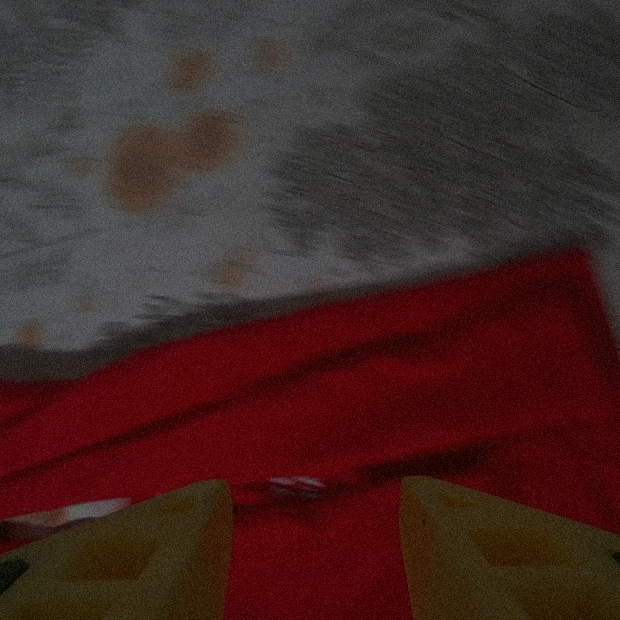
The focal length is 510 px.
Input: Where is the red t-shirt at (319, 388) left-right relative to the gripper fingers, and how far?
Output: From here, 4 mm to the right.
